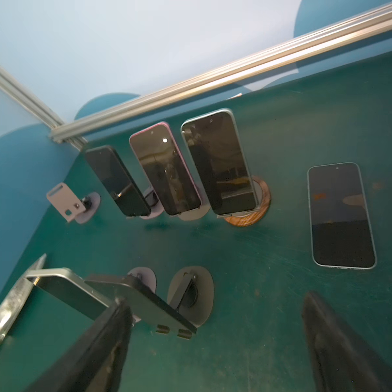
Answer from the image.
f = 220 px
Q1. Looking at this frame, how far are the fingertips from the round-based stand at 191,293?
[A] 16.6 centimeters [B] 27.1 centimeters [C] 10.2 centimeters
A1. B

